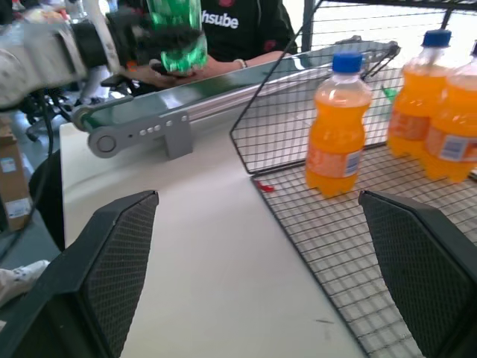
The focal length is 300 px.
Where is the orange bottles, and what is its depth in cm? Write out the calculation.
Location: (340, 123)
Edge pixels: (325, 197), (351, 53)
Apparent size = √((351 - 325)² + (197 - 53)²) = 146 px
Actual size ≈ 15.7 cm
Distance from the camera = focal length × actual size / apparent size = 300 × 15.7 / 146 = 32.3 cm
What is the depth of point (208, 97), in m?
0.449
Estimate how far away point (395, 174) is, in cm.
38.3
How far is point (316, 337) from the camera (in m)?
0.227
